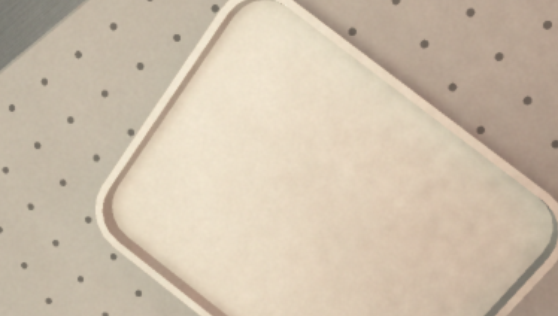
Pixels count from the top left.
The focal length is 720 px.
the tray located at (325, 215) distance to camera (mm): 310
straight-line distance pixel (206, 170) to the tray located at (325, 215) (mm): 56
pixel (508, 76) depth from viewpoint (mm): 296
